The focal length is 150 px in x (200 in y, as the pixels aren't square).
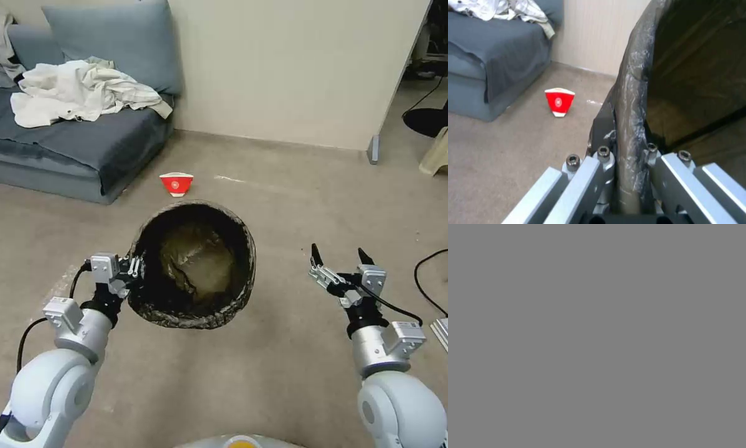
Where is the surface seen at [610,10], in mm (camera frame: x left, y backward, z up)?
(-100, -1178, 608)

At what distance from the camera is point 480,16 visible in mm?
757

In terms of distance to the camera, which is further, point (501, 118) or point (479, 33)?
point (501, 118)

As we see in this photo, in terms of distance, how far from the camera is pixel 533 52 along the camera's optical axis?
34.20 inches

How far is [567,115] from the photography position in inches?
33.68

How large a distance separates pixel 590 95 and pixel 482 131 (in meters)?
0.632

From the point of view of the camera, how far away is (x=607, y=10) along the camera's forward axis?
1178 mm

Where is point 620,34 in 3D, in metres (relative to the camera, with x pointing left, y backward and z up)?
(-0.192, -1.248, 0.492)

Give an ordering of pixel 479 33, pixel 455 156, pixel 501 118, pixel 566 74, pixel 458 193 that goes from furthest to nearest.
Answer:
1. pixel 566 74
2. pixel 501 118
3. pixel 479 33
4. pixel 455 156
5. pixel 458 193

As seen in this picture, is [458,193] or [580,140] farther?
[580,140]

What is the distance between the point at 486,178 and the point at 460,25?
490 mm

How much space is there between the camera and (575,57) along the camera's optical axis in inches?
52.22

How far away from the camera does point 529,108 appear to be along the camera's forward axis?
2.695ft

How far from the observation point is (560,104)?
808 millimetres

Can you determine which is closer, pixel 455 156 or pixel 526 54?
pixel 455 156

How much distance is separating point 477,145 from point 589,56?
96.0 centimetres

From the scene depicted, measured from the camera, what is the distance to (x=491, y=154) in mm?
570

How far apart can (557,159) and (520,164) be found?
0.455ft

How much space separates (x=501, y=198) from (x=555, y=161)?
20.6cm

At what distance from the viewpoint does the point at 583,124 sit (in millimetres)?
829

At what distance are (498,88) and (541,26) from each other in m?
0.477

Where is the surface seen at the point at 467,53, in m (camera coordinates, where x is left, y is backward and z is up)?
(0.465, -0.537, 0.163)

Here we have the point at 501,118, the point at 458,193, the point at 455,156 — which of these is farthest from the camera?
the point at 501,118
